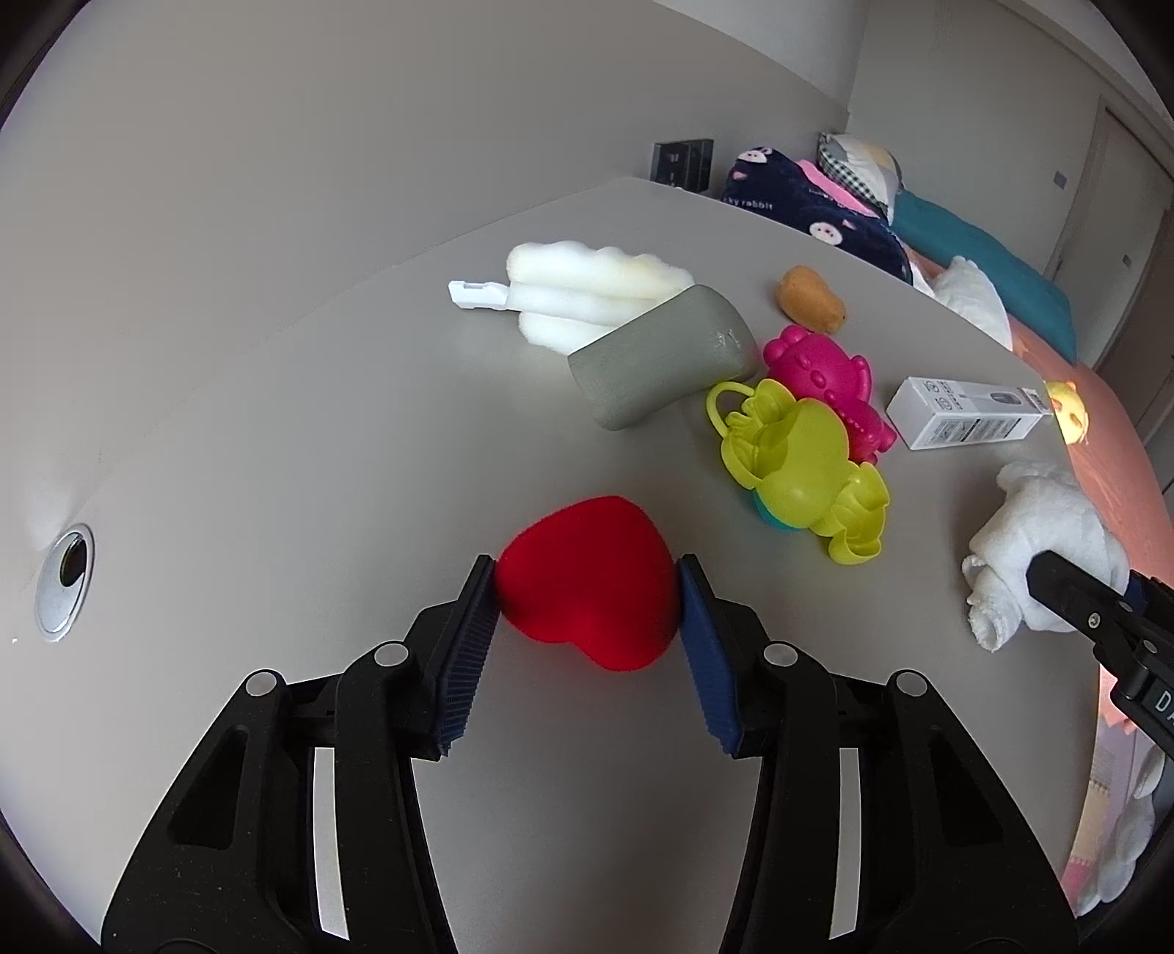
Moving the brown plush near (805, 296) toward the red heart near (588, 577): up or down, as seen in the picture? Down.
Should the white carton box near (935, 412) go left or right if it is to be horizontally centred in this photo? Left.
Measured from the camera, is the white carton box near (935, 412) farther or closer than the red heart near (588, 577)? Farther.
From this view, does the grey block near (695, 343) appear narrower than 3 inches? Yes.
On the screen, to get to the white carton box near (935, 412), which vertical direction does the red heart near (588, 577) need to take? Up.
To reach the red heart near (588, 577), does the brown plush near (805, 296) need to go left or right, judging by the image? Left.
